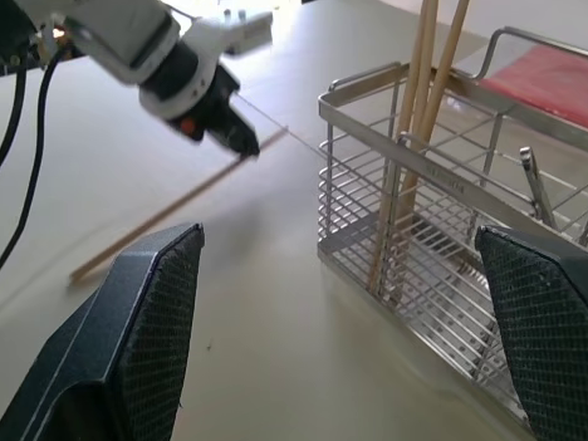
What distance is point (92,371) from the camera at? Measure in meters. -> 0.06 meters
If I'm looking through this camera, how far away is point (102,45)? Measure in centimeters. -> 31 centimeters
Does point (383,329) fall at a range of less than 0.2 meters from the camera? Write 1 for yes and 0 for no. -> 0
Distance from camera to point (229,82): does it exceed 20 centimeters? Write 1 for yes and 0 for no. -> 1
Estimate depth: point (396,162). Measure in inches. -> 10 inches
